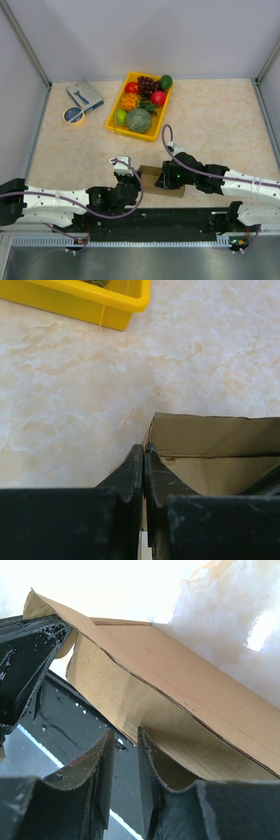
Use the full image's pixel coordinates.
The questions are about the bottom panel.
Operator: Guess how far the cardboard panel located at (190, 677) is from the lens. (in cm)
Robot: 16.1
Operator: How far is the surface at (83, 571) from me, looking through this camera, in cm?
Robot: 26.0
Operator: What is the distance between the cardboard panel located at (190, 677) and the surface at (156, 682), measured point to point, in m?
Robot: 0.040
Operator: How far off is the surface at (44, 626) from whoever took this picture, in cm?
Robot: 13.2
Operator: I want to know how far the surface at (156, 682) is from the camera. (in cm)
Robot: 13.1
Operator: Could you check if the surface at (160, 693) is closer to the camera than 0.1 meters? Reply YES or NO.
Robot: NO
